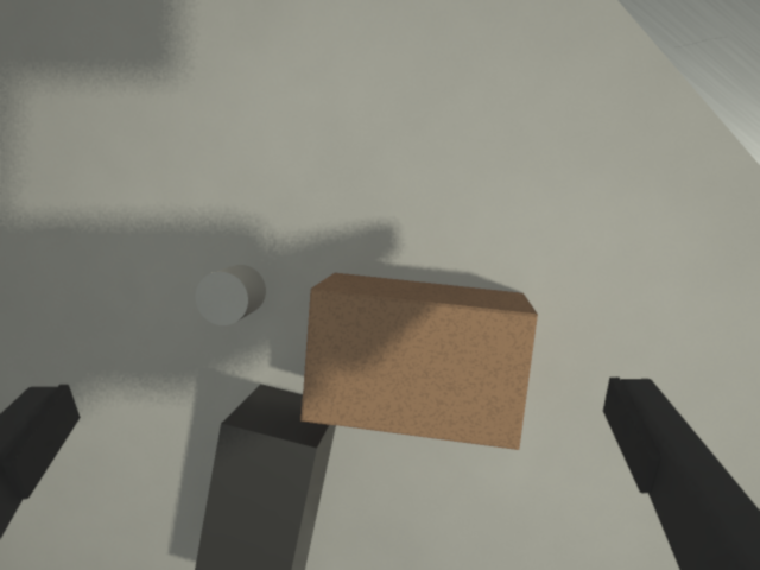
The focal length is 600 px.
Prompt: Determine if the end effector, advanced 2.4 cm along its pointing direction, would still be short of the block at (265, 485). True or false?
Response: true

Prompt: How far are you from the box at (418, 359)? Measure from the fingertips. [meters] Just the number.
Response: 0.07

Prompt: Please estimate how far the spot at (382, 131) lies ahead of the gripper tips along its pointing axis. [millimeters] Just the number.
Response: 120

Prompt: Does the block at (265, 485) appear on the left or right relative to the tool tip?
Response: left

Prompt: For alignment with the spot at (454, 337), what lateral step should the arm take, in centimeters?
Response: right by 3

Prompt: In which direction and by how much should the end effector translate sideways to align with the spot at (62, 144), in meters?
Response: left by 0.11

